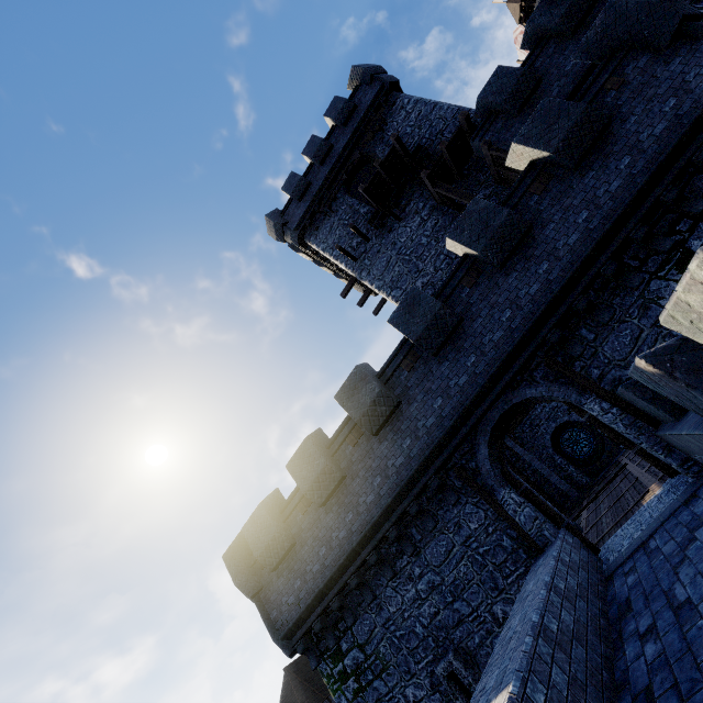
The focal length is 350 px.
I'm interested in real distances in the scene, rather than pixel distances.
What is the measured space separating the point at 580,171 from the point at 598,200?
0.98m

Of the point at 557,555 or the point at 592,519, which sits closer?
the point at 557,555

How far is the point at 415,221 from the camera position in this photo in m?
17.6

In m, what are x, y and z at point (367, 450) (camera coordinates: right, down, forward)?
(0.49, 3.09, 10.91)

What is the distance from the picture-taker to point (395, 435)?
34.4ft

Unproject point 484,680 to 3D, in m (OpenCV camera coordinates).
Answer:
(1.56, 3.85, 4.12)

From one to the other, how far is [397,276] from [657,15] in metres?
11.3

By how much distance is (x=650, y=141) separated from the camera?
834 cm

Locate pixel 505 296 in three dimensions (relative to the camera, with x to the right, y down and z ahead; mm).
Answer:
(4175, -1500, 9508)

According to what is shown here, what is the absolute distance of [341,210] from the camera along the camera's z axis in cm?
2061

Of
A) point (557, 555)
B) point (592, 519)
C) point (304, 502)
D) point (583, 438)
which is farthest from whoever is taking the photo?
point (583, 438)

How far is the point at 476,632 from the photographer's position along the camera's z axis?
8.79 meters

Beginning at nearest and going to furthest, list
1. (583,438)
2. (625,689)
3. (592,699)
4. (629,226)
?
(592,699) → (625,689) → (629,226) → (583,438)

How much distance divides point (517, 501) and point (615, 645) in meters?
3.86

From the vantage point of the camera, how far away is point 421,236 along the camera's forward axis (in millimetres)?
17234

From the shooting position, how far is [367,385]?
10.8 metres

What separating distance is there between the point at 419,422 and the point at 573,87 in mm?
12823

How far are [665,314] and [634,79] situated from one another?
1013 cm

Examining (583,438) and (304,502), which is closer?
(304,502)

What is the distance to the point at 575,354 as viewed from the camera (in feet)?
28.3

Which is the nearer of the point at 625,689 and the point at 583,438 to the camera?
the point at 625,689

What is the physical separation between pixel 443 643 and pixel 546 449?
730 inches

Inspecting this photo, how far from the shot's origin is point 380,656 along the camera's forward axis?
997 cm
